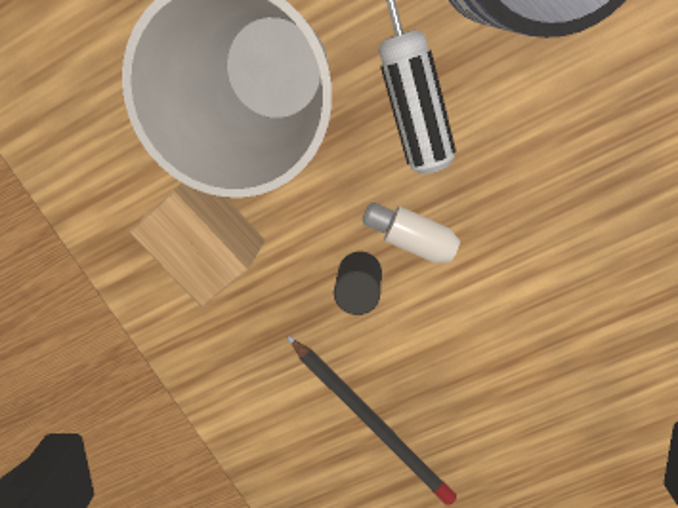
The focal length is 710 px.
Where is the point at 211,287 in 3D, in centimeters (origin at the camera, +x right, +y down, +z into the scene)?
(-5.9, 1.6, 33.1)

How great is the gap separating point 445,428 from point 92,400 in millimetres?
1190

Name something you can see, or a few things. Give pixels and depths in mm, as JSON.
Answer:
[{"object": "screwdriver", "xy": [409, 75], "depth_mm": 320}, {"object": "block", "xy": [199, 241], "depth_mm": 324}, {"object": "pencil", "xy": [373, 421], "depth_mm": 392}, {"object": "cup", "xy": [226, 86], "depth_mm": 338}, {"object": "plug", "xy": [413, 232], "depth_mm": 346}, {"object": "cylinder", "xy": [358, 283], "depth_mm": 341}]

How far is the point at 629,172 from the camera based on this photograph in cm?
34.7

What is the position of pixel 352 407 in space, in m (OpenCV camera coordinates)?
(0.007, 0.086, 0.390)

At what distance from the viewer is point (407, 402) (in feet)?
1.30

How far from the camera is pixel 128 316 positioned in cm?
39.2

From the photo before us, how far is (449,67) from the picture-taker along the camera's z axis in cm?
33.9

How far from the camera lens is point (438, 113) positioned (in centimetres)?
32.7

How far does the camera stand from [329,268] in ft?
1.23

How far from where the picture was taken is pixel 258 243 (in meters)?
0.36

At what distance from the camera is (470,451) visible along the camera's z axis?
0.40 meters
